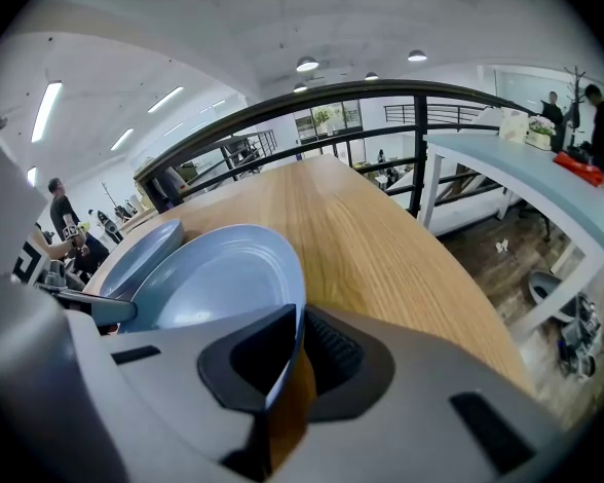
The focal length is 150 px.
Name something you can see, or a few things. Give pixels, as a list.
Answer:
- high grey ceiling (307, 13)

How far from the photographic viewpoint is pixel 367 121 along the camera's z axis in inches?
192.67

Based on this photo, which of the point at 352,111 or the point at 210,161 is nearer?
the point at 210,161

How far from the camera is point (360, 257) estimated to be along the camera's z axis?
0.152 meters

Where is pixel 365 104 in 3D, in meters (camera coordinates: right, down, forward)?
(2.464, -5.257, 4.446)

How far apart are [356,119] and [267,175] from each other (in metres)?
6.799

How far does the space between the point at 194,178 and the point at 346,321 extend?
57.59 inches

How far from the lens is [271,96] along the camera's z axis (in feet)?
13.447

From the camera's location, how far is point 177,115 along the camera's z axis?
2.973 meters

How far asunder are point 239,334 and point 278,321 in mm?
25

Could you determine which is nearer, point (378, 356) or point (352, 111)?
point (378, 356)

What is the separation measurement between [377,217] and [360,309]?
128 millimetres

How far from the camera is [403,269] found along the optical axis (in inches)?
5.00

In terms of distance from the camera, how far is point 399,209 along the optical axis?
0.625 feet

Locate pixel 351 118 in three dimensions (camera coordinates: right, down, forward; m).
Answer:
(1.992, -4.838, 4.924)

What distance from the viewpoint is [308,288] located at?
142 millimetres

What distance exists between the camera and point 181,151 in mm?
537

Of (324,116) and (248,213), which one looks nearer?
(248,213)
